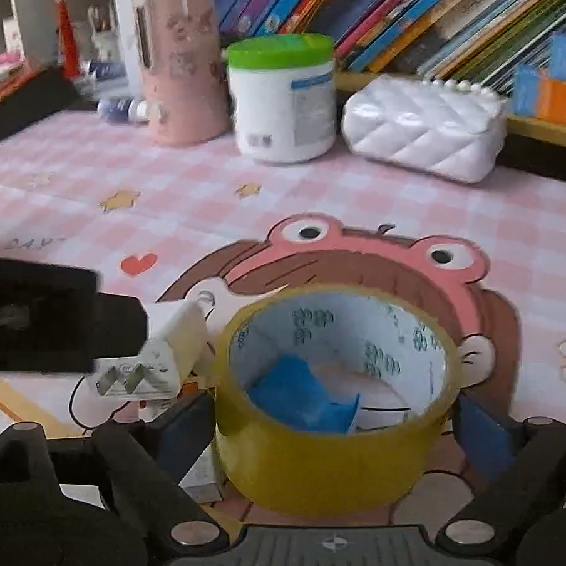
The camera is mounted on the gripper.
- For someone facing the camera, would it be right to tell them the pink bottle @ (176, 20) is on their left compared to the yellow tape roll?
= no
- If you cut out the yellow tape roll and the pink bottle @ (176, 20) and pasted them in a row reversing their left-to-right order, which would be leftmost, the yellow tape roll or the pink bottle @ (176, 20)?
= the yellow tape roll
